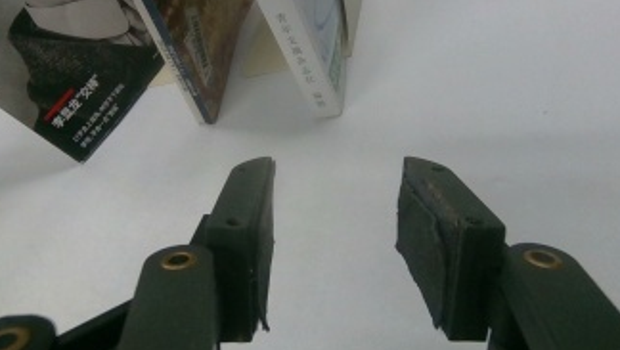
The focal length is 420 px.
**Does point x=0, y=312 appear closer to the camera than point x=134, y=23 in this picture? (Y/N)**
Y

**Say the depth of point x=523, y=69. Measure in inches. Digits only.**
8.2

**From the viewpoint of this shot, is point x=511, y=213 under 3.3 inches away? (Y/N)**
N

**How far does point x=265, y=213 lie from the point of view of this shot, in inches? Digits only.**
3.3

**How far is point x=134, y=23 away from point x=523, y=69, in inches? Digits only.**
11.0

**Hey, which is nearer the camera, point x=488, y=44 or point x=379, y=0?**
point x=488, y=44

